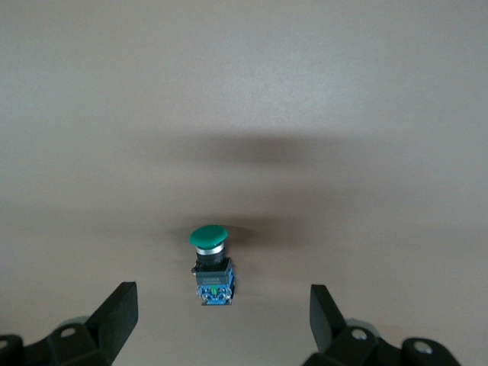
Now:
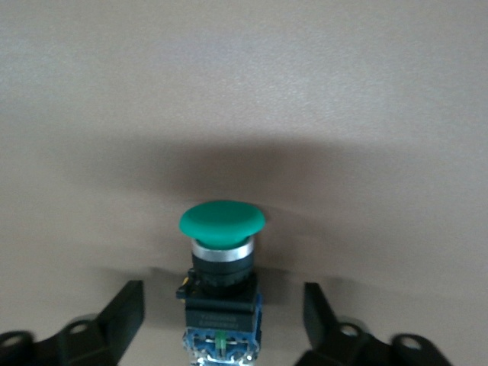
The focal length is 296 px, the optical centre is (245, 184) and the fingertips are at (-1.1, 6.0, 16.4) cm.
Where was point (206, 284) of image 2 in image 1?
[204, 265]
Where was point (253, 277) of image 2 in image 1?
[227, 260]
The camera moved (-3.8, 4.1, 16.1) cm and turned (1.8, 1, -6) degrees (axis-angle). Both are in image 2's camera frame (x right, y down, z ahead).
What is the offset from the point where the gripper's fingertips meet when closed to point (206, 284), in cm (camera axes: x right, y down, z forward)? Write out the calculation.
Same point in image 1: (204, 265)
Lens distortion: small
Corrected for the turn = (204, 265) rotated by (-1.8, -1, 6) degrees = (189, 270)
Disparity in x = 189 − 206 = -17 px
Pixels from centre = 189 − 245 = -56 px
Depth = (focal length × move right − pixels from centre × move ahead) ÷ disparity = (296 × (-3.8) − (-56) × 16.1) ÷ (-17) = (-1124.8 − (-901.6)) ÷ (-17) = -223.2 ÷ (-17) = 13.1 cm
Right of the camera = (x − centre x) × depth ÷ focal length = (206 − 245) × 13.1 ÷ 296 = -1.7 cm
Down from the camera = (y − centre y) × depth ÷ focal length = (284 − 184) × 13.1 ÷ 296 = 4.4 cm
From the fingertips = (right, down, depth) − fingertips = (-1.7, 4.4, 13.1) − (-1.1, 6.0, 16.4) = (-0.6, -1.6, -3.3) cm
Is that point where the fingertips would close? no
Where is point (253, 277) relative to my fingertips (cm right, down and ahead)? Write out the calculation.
Same point in image 1: (227, 260)
Lens distortion: small
Corrected for the turn = (227, 260) rotated by (-1.8, -1, 6) degrees = (213, 267)
Disparity in x = 213 − 253 = -40 px
Pixels from centre = 213 − 245 = -32 px
Depth = (focal length × move right − pixels from centre × move ahead) ÷ disparity = (296 × (-3.8) − (-32) × 16.1) ÷ (-40) = (-1124.8 − (-515.2)) ÷ (-40) = -609.6 ÷ (-40) = 15.2 cm
Right of the camera = (x − centre x) × depth ÷ focal length = (253 − 245) × 15.2 ÷ 296 = 0.4 cm
Down from the camera = (y − centre y) × depth ÷ focal length = (277 − 184) × 15.2 ÷ 296 = 4.8 cm
From the fingertips = (right, down, depth) − fingertips = (0.4, 4.8, 15.2) − (-1.1, 6.0, 16.4) = (1.5, -1.2, -1.2) cm
Is that point where the fingertips would close? maybe
